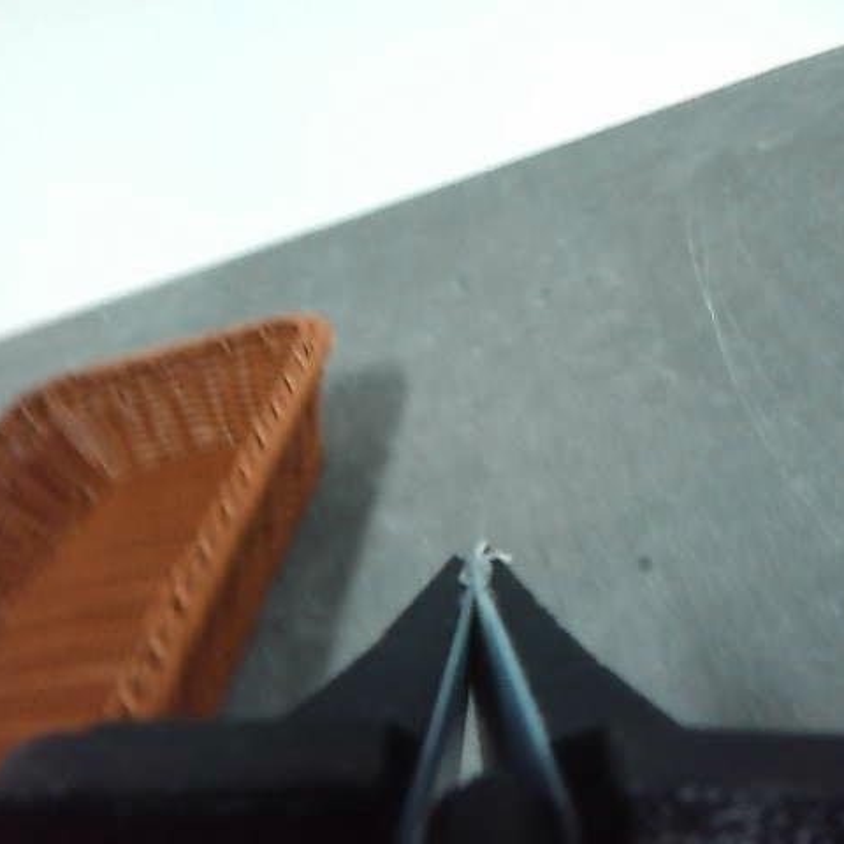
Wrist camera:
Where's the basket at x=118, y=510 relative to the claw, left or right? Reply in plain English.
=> left
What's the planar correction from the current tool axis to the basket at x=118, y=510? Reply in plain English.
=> Move the gripper 7.5 inches left and 4.8 inches down.
